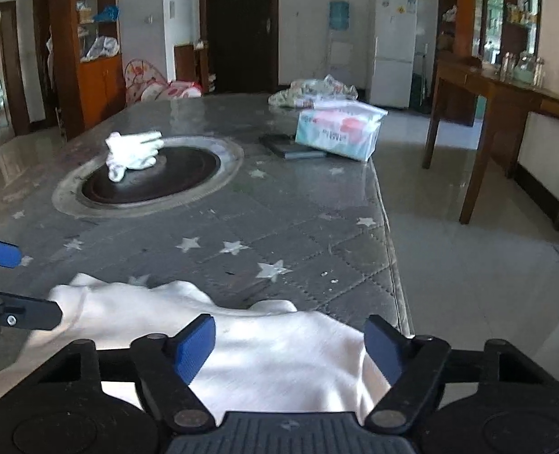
- Tell me if the garment at [244, 355] is nearer to the camera than 91 mm.
- no
- Give me the range from the camera to point [465, 318]. Reply in plain English.
- Somewhere near 1088 mm.
- Which one is closer up, point [137, 330] or point [360, 236]? Reply in plain English.
- That's point [137, 330].
